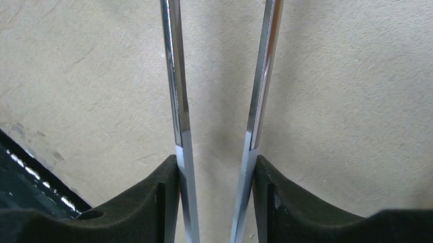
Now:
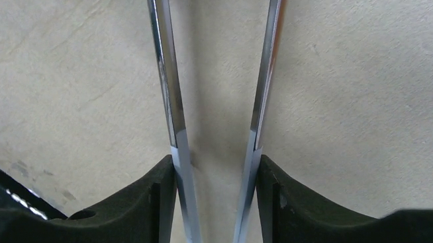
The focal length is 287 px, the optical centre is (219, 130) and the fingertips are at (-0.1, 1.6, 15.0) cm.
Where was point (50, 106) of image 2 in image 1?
[42, 69]
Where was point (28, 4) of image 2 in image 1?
out of view
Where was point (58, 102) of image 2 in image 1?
[48, 65]
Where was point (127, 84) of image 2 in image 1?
[104, 46]
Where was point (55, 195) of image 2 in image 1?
[47, 156]
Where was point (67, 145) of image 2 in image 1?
[56, 106]
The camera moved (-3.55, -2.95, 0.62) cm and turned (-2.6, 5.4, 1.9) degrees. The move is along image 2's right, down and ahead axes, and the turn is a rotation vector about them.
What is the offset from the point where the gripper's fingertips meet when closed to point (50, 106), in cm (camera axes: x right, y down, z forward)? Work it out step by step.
Same point in image 1: (42, 69)
Lens distortion: small
Without the rotation = (42, 69) rotated by (2.6, -5.4, -1.9) degrees = (-2, 57)
Shift in x = -2 - 50 = -52 px
Pixels from centre = -2 - 219 = -221 px
Depth = (focal length * move right - pixels from centre * move ahead) / shift = (287 * (-3.55) - (-221) * 0.62) / (-52) = (-1018.85 - (-137.02)) / (-52) = -881.83 / (-52) = 17.0 cm
Right of the camera = (x - centre x) * depth / focal length = (50 - 219) * 17.0 / 287 = -10.0 cm
Down from the camera = (y - centre y) * depth / focal length = (106 - 130) * 17.0 / 287 = -1.4 cm
From the fingertips = (right, down, depth) - fingertips = (-10.0, -1.4, 17.0) - (-0.1, 1.6, 15.0) = (-9.9, -3.0, 2.0) cm
Between the fingers? no
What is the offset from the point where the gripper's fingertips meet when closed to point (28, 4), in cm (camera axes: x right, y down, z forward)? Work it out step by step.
Same point in image 1: out of view, so can't triangulate
Depth by eye: about 14.3 cm
Right of the camera: about -9.7 cm
Down from the camera: about -6.4 cm
From the fingertips = (right, down, depth) - fingertips = (-9.7, -6.4, 14.3) - (-0.1, 1.6, 15.0) = (-9.6, -8.0, -0.7) cm
Between the fingers? no
